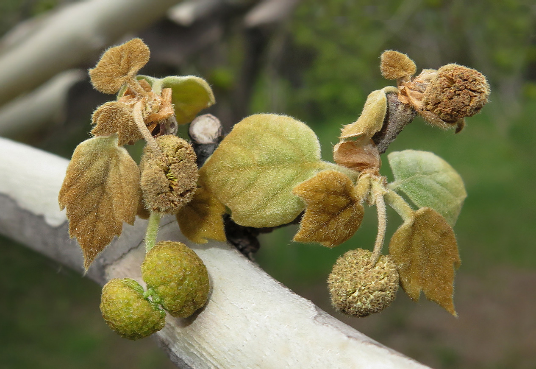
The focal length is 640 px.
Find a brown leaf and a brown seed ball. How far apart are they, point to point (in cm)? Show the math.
Brown leaf: pixel (99, 194), depth: about 8.2 cm
Brown seed ball: pixel (168, 174), depth: about 7.8 cm
Gap in the image plane: about 1.0 cm
Depth gap = 8.2 - 7.8 = 0.4 cm
Straight-line distance = sqrt(gap in the image plane^2 + depth gap^2) = sqrt(1.0^2 + 0.4^2) = 1.1 cm
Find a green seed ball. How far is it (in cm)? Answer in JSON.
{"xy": [176, 278], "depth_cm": 7.6}
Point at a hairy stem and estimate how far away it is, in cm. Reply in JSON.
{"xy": [381, 221], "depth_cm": 7.8}
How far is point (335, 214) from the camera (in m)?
0.081
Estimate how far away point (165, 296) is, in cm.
7.6
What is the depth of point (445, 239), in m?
0.085
